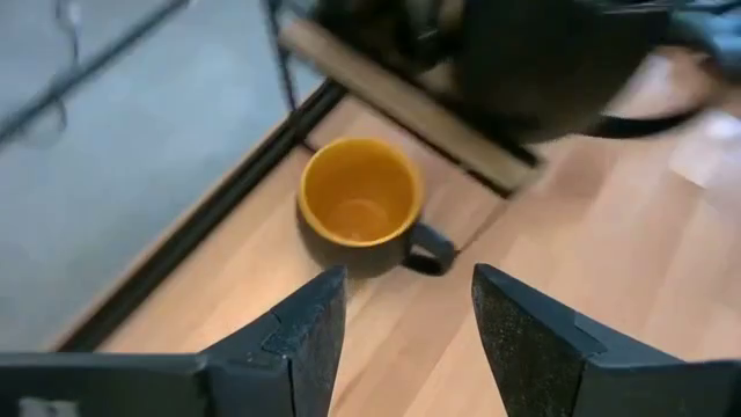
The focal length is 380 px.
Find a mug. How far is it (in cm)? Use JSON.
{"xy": [364, 231], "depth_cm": 34.0}
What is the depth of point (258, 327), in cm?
6.7
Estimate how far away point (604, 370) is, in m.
0.054
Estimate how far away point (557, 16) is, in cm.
15.0
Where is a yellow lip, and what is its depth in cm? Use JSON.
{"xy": [353, 143], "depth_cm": 28.3}
